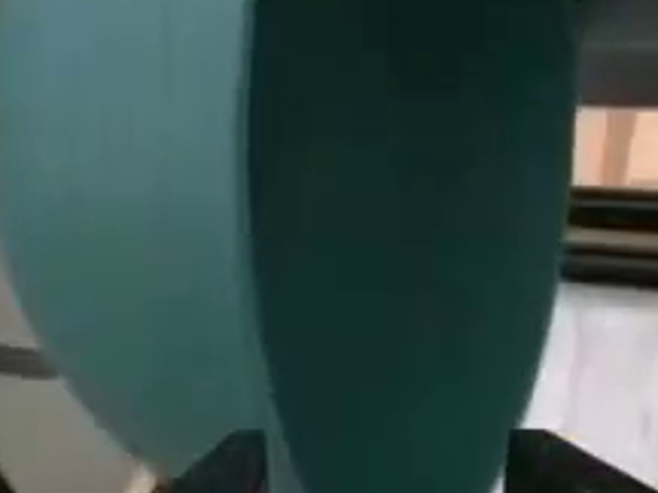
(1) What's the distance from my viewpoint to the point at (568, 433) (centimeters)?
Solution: 51.4 cm
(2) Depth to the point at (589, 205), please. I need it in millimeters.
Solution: 624 mm
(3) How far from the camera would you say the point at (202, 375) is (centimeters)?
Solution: 12.2 cm
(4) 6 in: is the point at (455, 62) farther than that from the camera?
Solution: Yes
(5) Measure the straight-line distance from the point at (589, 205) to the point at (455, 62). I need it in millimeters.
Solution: 416 mm
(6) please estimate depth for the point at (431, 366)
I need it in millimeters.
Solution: 217 mm
